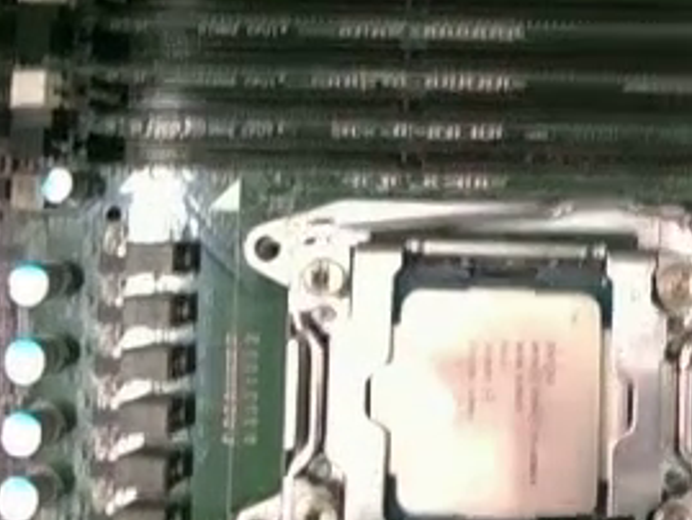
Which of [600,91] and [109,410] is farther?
[109,410]

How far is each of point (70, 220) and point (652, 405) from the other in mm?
121

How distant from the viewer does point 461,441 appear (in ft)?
0.647

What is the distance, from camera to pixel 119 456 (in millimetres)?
211

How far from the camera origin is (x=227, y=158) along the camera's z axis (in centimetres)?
21.1

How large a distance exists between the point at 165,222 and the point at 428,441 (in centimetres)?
6.8

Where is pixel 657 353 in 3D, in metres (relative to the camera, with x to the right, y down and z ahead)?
(0.059, 0.018, 0.191)

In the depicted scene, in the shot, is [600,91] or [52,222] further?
[52,222]

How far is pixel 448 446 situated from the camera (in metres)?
0.198

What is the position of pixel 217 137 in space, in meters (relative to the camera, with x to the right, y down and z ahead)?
(-0.025, -0.025, 0.211)

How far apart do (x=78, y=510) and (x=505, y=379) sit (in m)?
0.090

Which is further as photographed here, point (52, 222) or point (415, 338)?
point (52, 222)

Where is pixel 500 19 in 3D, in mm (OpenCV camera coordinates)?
(31, -48, 199)

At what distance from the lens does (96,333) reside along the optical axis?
218mm

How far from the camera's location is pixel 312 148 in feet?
0.681

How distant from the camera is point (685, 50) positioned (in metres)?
0.192

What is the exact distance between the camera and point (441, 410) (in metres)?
0.198

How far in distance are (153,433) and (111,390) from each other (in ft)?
0.046

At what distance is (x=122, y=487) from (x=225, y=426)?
0.072ft

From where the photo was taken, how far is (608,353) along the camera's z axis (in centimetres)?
19.2

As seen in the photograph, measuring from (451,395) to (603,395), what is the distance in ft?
0.095
